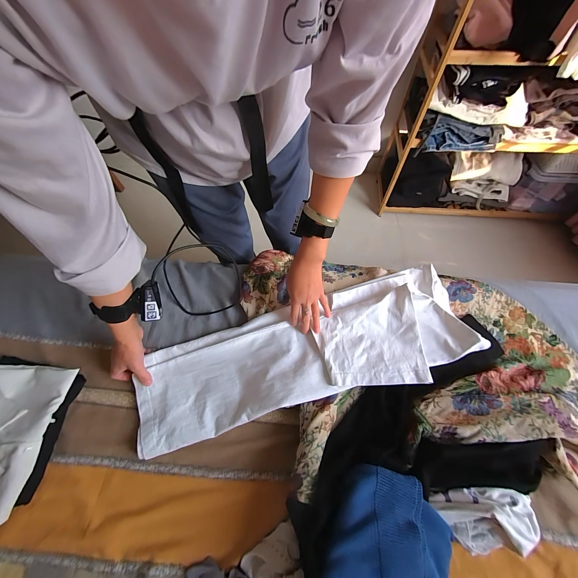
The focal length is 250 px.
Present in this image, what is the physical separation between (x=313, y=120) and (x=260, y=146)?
10.0 centimetres

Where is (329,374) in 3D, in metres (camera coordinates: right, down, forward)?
(0.079, 0.169, 0.499)

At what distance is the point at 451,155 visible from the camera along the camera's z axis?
1.28 metres

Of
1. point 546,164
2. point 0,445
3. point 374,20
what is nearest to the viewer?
point 374,20

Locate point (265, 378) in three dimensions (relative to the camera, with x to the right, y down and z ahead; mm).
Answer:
(-47, 182, 512)

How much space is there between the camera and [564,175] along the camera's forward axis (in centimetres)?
113.1

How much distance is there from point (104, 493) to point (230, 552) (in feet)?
0.85

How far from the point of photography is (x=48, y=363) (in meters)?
0.58

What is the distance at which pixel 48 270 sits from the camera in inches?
27.04

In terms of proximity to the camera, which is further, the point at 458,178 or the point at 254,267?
the point at 458,178

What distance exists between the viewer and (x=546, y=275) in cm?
118.7

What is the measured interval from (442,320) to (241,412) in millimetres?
456

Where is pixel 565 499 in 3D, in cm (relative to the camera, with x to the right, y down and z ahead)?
(47.8, 36.5, 43.7)

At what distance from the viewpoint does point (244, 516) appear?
0.47 m

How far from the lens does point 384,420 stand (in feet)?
1.50

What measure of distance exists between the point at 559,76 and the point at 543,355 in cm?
83.3

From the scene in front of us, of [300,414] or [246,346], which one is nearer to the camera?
[300,414]

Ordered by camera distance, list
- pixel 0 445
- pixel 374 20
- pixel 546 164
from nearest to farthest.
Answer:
pixel 374 20 → pixel 0 445 → pixel 546 164

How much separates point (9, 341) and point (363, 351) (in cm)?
84.0

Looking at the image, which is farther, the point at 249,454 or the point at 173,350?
the point at 173,350

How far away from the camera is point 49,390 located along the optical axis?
1.690 feet

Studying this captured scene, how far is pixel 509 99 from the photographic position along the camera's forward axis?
0.90 m

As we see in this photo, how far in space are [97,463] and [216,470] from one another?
0.24 m
